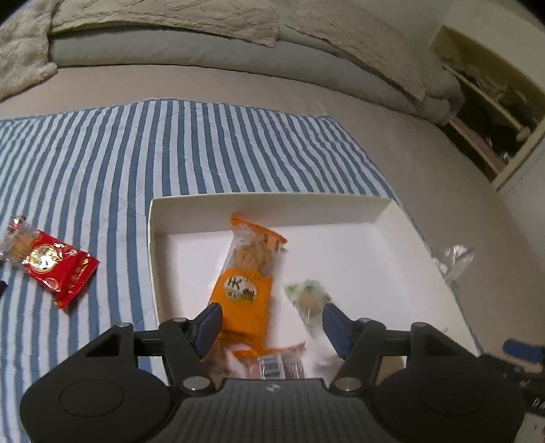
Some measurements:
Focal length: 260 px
I want to know how far the spot at (x=165, y=252) is from the camera. I need it in cm. A rough figure will do.
=> 23 centimeters
I want to know how far the spot at (x=129, y=272) is from the camera. I need it in cm. A rough figure will do.
=> 21 centimeters
I want to know how far the spot at (x=293, y=322) is from the camera. I need it in cm. A rough figure will do.
=> 23 centimeters
I want to know how far the spot at (x=163, y=195) is from the camera. I need it in cm. A rough figure will do.
=> 28 centimeters
I want to know how far the spot at (x=316, y=255) is from the camera. I need it in cm. A rough figure will do.
=> 30 centimeters
